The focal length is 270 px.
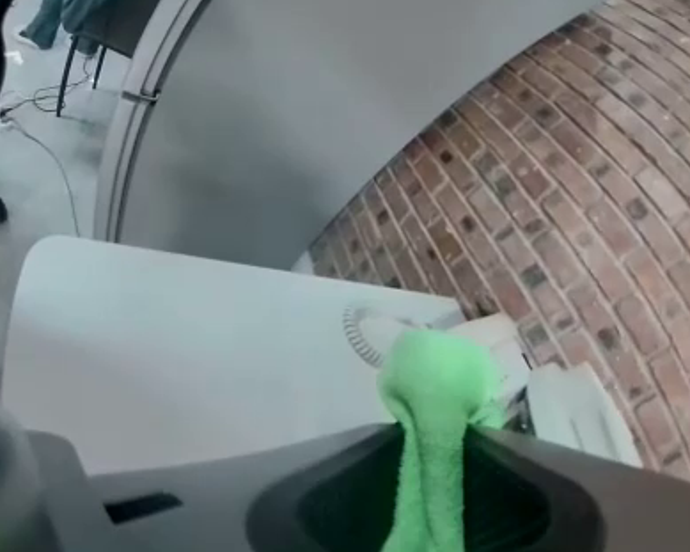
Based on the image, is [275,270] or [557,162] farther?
[557,162]

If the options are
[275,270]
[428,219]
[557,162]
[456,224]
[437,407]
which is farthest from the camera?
[428,219]

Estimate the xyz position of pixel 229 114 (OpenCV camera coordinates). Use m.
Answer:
(-0.220, -0.281, 0.452)

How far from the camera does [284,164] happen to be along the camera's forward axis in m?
0.582

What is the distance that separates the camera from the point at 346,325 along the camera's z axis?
294mm

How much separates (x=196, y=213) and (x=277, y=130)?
275 mm

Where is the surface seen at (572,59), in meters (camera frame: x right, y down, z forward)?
(0.470, -0.524, 0.365)

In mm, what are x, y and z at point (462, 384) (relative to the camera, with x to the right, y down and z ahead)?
(46, 45, 97)

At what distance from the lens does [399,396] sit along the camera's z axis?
0.105 m

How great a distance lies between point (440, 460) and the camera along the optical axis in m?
0.090

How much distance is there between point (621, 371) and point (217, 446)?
55.7 cm

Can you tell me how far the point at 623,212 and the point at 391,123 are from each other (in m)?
0.511

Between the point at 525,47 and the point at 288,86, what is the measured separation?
1.660 ft

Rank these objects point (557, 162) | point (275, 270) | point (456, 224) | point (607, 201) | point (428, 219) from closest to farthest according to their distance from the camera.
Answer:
point (275, 270)
point (607, 201)
point (557, 162)
point (456, 224)
point (428, 219)

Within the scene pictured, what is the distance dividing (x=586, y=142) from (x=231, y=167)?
722mm

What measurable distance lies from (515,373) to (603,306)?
0.205m

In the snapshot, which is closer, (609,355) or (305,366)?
(305,366)

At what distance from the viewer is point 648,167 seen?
0.257 metres

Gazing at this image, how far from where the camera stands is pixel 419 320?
390 mm

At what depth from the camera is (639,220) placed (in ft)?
0.891

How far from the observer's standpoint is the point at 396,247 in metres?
0.691

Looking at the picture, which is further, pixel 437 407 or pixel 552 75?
pixel 552 75

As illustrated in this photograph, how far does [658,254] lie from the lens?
243 millimetres
